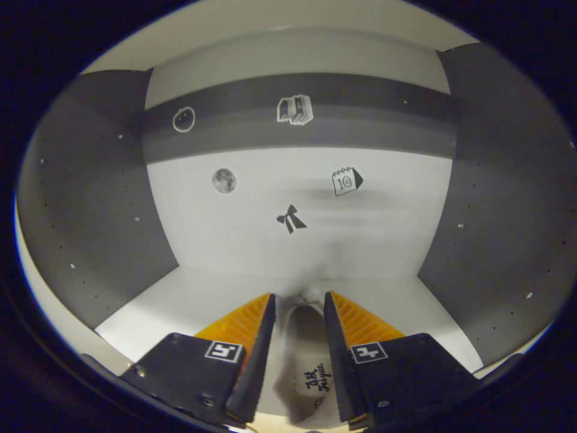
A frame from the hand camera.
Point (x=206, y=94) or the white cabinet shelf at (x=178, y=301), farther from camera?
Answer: The white cabinet shelf at (x=178, y=301).
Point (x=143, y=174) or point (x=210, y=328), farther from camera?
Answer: Point (x=143, y=174).
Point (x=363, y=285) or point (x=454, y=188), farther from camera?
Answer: Point (x=363, y=285).
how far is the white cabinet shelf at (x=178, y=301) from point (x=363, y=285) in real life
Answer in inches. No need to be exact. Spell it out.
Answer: Twelve inches.
